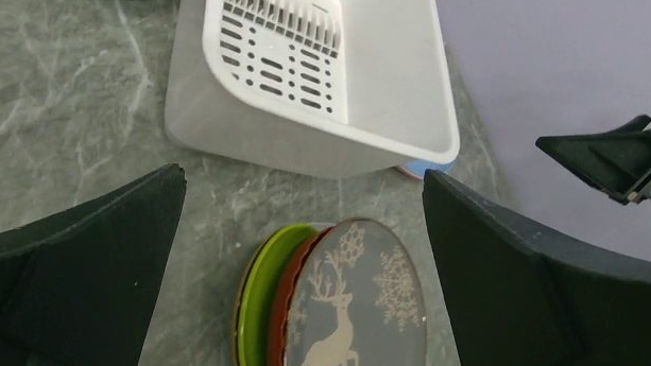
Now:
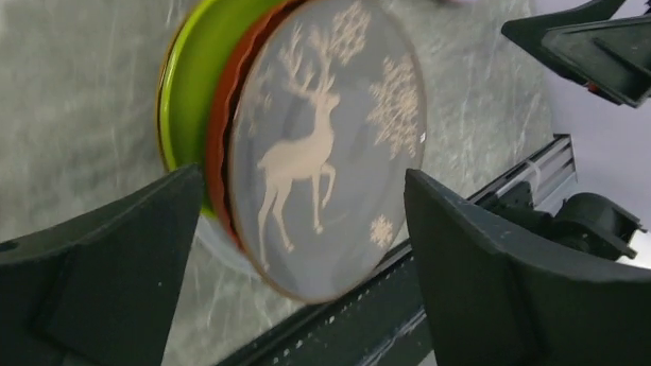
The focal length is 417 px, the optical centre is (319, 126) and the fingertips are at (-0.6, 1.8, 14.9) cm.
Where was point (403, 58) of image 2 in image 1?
[394, 250]
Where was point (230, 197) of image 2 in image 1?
out of view
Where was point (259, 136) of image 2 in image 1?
[301, 342]
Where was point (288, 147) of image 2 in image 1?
[321, 345]
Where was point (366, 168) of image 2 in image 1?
[382, 345]
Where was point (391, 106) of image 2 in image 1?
[392, 289]
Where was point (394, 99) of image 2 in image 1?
[393, 282]
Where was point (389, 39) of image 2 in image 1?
[381, 239]
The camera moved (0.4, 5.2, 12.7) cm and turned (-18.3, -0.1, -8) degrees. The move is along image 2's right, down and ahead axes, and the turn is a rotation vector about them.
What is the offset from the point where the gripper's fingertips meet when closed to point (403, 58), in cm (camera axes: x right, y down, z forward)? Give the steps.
In image 1: (394, 250)
Lens distortion: small
Corrected for the turn = (394, 250) rotated by (18.3, 0.1, 8) degrees = (383, 123)
Shift in y = 123 - 58 = 65 px
Pixels from centre = 123 - 126 = -3 px
Depth = (focal length * move down - pixels from centre * move ahead) / shift = (417 * 5.2 - (-3) * 12.7) / 65 = (2168.4 - (-38.1)) / 65 = 2206.5 / 65 = 33.9 cm
Right of the camera = (x - centre x) * depth / focal length = (403 - 319) * 33.9 / 417 = 6.8 cm
Down from the camera = (y - centre y) * depth / focal length = (58 - 126) * 33.9 / 417 = -5.5 cm
From the fingertips = (right, down, depth) - fingertips = (6.8, -5.5, 33.9) - (-0.6, 1.8, 14.9) = (7.4, -7.3, 19.0) cm
If I closed now, would that point be between the fingertips? no
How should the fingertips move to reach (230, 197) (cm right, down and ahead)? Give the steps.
In image 1: out of view, so can't triangulate
Depth ≈ 21.5 cm
Right of the camera = (x - centre x) * depth / focal length = (230 - 319) * 21.5 / 417 = -4.6 cm
Down from the camera = (y - centre y) * depth / focal length = (197 - 126) * 21.5 / 417 = 3.7 cm
From the fingertips = (right, down, depth) - fingertips = (-4.6, 3.7, 21.5) - (-0.6, 1.8, 14.9) = (-4.0, 1.9, 6.6) cm
If I closed now, would that point be between the fingertips? no
